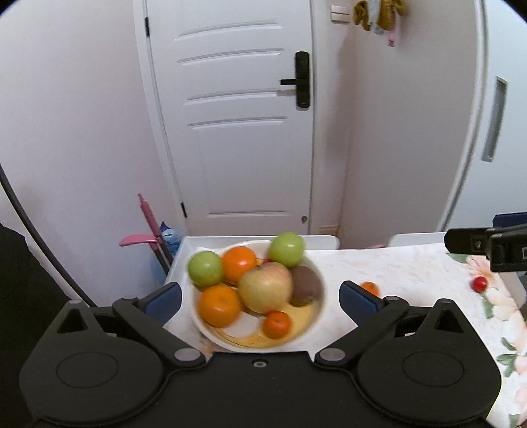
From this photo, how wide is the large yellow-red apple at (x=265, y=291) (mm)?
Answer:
71 mm
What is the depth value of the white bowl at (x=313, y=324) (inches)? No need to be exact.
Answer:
11 in
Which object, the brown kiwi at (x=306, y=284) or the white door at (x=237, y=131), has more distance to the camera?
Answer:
the white door
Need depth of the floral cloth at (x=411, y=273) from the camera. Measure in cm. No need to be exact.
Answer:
37 cm
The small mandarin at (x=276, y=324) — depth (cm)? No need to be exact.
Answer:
29 cm
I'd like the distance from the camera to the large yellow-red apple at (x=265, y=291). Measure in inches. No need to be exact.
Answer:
12 in
